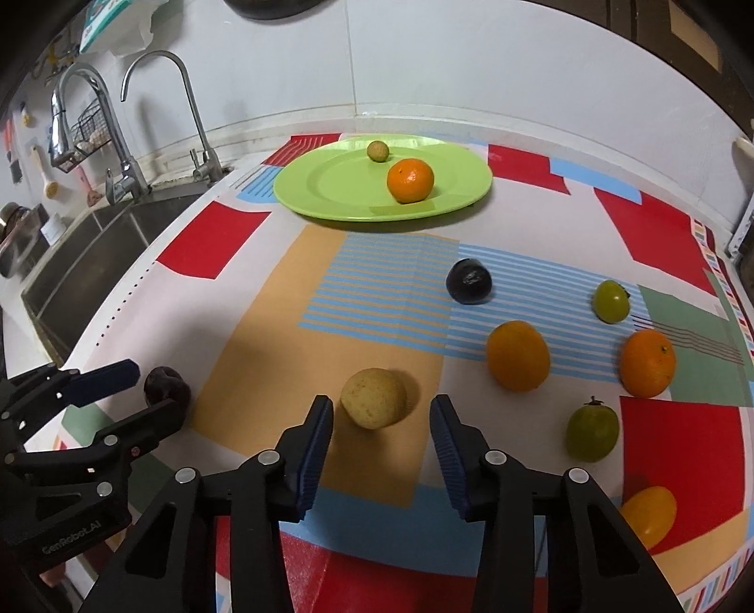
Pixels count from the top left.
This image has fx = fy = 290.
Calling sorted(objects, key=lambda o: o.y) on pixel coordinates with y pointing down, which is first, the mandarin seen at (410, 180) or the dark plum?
the mandarin
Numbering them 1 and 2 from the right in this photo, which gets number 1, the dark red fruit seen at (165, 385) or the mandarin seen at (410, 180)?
the mandarin
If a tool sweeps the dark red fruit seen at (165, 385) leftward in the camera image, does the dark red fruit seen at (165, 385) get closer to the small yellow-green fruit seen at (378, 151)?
no
